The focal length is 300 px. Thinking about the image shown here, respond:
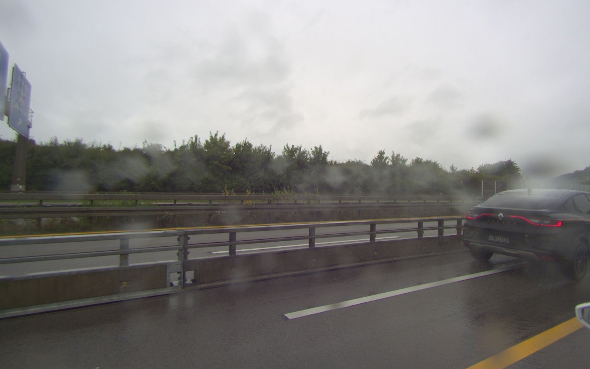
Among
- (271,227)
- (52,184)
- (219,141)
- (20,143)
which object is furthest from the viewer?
(219,141)

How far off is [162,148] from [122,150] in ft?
15.6

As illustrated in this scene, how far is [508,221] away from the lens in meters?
5.06

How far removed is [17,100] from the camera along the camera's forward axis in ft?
73.6

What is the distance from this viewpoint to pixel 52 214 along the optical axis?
978 cm

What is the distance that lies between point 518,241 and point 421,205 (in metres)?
13.8

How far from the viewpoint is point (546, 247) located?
4738 mm

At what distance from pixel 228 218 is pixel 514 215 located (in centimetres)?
1004

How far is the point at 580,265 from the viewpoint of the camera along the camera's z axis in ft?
19.1

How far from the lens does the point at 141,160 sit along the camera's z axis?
112 ft

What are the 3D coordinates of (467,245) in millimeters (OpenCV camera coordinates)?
(3042, 1011, 5415)

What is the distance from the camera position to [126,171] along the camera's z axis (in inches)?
1265

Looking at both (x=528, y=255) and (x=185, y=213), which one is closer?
(x=528, y=255)

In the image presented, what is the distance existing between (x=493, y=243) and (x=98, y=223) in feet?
37.4

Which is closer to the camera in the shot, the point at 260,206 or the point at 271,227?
the point at 271,227

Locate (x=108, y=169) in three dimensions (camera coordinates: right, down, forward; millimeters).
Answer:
(-19494, -1715, 31309)

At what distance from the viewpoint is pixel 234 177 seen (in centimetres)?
3878

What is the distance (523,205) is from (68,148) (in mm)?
38214

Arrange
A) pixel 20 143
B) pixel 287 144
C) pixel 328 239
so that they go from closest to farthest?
pixel 328 239
pixel 20 143
pixel 287 144

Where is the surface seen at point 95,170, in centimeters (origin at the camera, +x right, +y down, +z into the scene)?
(-2050, -163, 3077)

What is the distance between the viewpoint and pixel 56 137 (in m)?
31.0

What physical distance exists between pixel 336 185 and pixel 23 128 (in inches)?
1404

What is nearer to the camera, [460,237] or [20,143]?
[460,237]
